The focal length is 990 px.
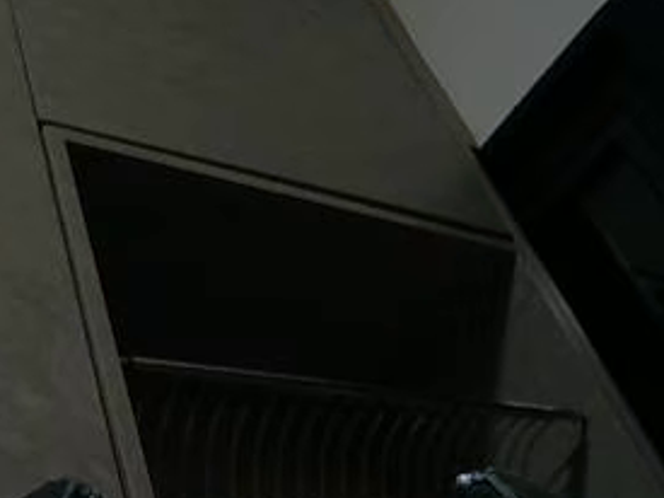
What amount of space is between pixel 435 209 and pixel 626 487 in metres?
0.359

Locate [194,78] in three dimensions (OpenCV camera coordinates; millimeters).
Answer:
(-141, -170, 1004)

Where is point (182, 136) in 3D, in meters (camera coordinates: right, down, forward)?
(-0.139, -0.103, 0.908)

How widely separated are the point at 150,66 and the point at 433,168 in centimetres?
39.4

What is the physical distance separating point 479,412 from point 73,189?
0.496 meters

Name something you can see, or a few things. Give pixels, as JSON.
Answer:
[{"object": "wire dish rack", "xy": [351, 448]}]

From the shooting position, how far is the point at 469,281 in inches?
44.67

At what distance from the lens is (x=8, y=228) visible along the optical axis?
26.70 inches

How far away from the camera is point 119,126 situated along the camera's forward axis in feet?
2.805

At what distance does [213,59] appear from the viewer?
1.062m

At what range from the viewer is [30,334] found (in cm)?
62.0

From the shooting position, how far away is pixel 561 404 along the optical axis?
1050mm

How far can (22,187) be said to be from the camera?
2.362ft

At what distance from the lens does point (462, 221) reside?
3.745ft
